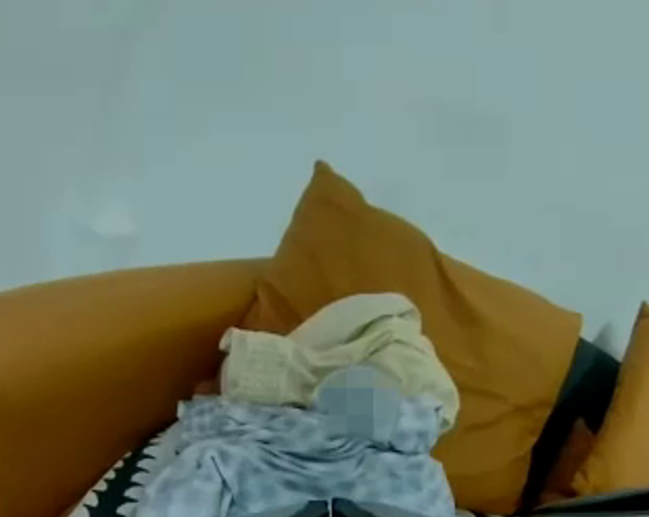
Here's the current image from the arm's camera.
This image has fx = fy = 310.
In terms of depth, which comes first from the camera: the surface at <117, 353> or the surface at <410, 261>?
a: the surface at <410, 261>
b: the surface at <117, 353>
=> b
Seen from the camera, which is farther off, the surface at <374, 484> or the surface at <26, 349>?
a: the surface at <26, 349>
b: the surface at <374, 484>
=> b
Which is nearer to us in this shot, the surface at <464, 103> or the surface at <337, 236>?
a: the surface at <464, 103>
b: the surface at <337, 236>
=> b
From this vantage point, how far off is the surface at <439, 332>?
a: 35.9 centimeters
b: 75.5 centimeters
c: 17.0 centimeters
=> a
